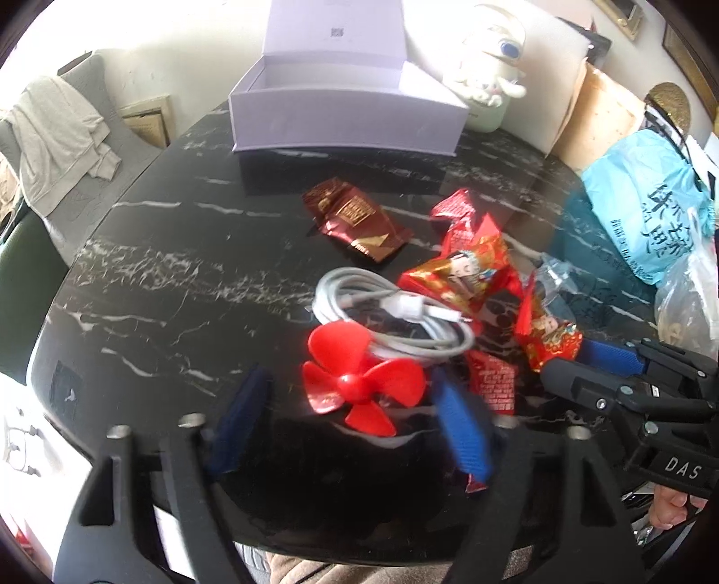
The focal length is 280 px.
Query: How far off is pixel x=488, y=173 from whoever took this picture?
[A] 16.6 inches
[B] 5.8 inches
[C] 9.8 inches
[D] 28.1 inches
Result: C
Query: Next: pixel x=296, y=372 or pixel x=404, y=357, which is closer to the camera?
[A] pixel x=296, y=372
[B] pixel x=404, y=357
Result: B
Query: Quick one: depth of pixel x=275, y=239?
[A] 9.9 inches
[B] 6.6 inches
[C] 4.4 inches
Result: B
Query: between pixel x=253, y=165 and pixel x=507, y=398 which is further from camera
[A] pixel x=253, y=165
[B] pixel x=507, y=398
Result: A
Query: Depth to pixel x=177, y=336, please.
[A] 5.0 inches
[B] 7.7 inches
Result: A
